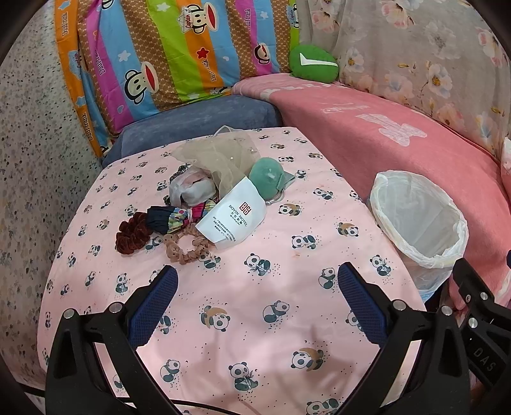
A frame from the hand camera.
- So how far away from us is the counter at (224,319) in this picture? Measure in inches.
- Around 8.0 in.
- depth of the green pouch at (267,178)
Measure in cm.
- 32.2 cm, roughly.
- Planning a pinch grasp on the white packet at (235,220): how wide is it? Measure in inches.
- Best guess: 2.6 in.
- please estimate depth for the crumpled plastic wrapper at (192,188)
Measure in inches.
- 11.7 in from the camera.
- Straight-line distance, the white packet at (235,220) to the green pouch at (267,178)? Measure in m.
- Approximately 0.093 m.
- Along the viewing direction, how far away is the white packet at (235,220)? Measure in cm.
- 27.5 cm, roughly.
